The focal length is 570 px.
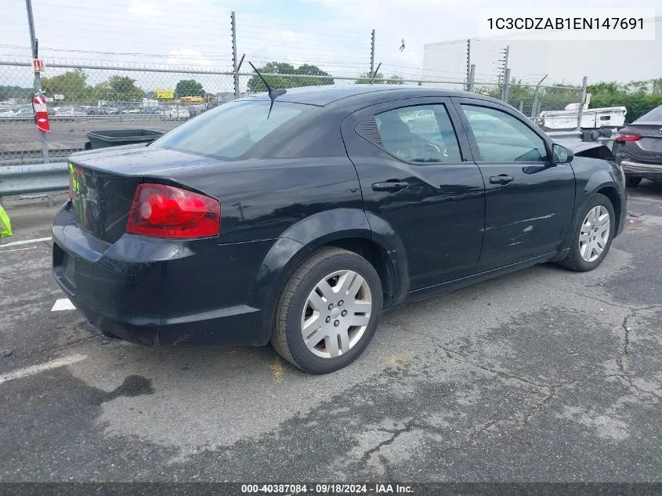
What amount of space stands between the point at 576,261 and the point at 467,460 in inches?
119

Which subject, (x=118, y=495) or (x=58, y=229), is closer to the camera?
(x=118, y=495)

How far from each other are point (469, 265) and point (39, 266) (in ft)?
12.4

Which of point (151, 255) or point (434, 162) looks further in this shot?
point (434, 162)

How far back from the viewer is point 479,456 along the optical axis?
8.39 ft

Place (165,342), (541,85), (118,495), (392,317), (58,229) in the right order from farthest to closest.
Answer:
(541,85), (392,317), (58,229), (165,342), (118,495)

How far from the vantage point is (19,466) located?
96.3 inches

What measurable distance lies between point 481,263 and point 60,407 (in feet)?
9.02

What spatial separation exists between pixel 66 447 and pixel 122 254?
905 mm

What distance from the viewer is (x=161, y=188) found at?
2.67 meters

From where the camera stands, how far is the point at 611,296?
457 cm

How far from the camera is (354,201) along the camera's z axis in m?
3.17

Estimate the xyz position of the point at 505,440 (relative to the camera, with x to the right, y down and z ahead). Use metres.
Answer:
(0.82, 0.91, 2.67)

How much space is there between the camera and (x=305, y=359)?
3.13 metres

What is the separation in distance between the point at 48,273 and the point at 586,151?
16.3 ft

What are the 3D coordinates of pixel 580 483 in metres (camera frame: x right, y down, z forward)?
(1.06, 0.99, 2.40)

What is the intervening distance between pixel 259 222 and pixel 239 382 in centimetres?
96

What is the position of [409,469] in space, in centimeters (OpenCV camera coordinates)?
(34, 96, 247)

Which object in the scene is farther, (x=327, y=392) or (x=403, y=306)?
(x=403, y=306)

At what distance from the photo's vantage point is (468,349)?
3635mm

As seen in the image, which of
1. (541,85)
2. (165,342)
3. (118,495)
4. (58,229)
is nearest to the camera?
(118,495)

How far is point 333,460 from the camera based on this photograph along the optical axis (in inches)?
99.0

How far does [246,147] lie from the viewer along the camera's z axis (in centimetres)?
315
